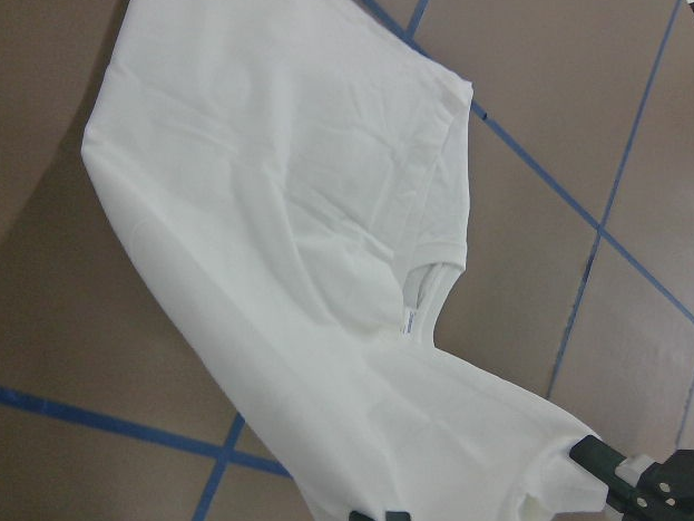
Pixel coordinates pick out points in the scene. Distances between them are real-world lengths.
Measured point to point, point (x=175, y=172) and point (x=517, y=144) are 391 millimetres apart.
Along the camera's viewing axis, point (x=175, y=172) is 356 millimetres out.
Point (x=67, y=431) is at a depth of 346 millimetres.
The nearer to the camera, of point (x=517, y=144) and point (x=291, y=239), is point (x=291, y=239).
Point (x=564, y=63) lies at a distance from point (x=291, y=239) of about 443 millimetres.
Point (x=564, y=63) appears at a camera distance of 629 millimetres.
